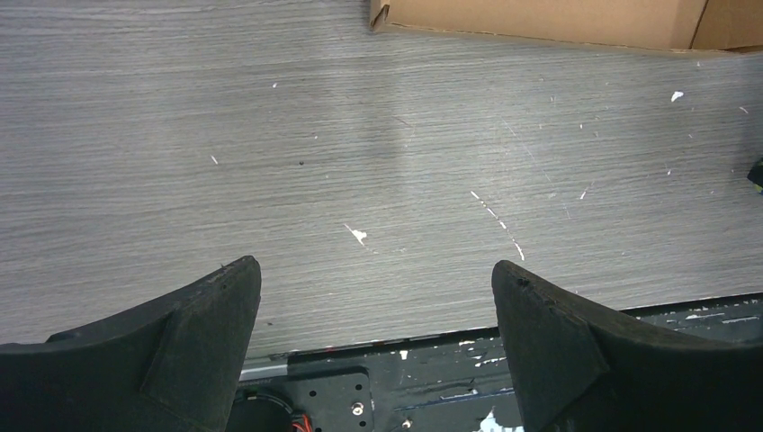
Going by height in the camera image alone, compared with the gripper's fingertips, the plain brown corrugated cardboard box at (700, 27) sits higher.
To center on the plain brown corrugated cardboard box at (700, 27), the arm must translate right.
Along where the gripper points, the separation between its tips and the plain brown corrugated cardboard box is 220 mm.
